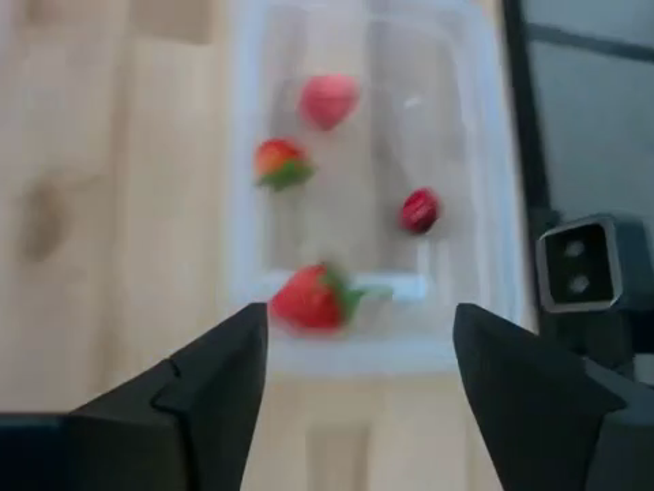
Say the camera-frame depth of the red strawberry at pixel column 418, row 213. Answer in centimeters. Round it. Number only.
22
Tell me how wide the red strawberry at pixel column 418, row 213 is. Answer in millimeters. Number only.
22
